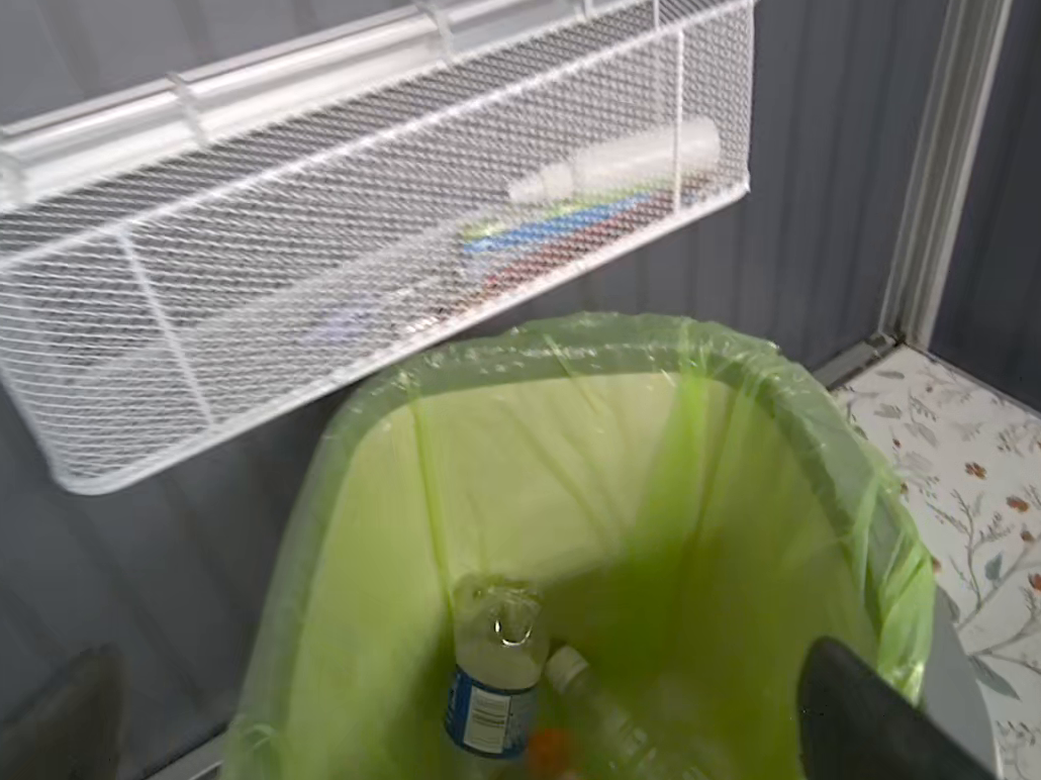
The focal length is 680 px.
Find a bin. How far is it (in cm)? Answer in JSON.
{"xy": [628, 462], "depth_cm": 41.3}
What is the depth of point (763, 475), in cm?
34.8
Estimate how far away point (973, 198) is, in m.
0.693
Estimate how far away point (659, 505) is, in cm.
42.6
